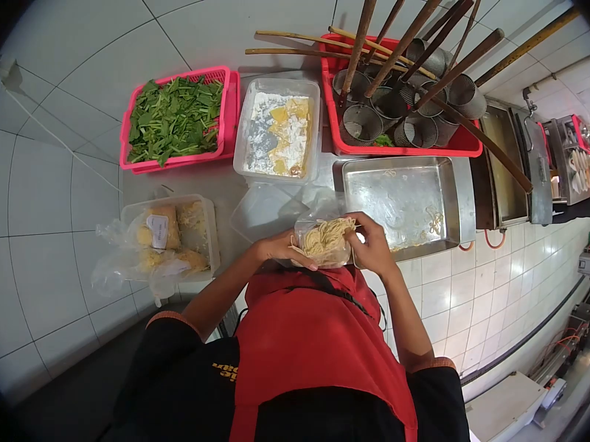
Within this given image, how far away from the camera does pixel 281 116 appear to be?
0.503 meters

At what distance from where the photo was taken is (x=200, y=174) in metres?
0.619

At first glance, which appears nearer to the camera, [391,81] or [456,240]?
[391,81]

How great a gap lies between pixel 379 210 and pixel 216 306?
18.76 inches

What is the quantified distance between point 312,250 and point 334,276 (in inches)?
3.71

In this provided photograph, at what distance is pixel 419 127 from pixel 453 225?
0.312 meters

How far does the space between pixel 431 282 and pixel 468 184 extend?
1119 mm

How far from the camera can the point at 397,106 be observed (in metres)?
0.504

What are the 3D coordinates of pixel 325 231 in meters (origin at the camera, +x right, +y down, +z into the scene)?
(0.062, 0.020, 0.459)

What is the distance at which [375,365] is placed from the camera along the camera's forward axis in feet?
0.730

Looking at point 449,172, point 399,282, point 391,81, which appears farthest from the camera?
point 449,172

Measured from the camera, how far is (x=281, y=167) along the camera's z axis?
512 millimetres

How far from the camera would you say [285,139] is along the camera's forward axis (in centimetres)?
50.4

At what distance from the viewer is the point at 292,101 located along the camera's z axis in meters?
0.508

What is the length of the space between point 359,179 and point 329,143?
0.133 metres

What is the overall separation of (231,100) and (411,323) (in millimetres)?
720

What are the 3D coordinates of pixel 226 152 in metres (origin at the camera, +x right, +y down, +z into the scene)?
(-0.183, -0.182, 0.569)

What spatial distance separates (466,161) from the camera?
589mm

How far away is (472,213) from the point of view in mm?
601

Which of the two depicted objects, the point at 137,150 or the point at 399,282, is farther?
the point at 137,150

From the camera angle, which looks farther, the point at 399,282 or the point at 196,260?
the point at 196,260

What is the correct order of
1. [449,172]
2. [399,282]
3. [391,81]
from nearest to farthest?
[399,282] → [391,81] → [449,172]

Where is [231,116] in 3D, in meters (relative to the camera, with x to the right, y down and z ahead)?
(-0.184, -0.296, 0.580)
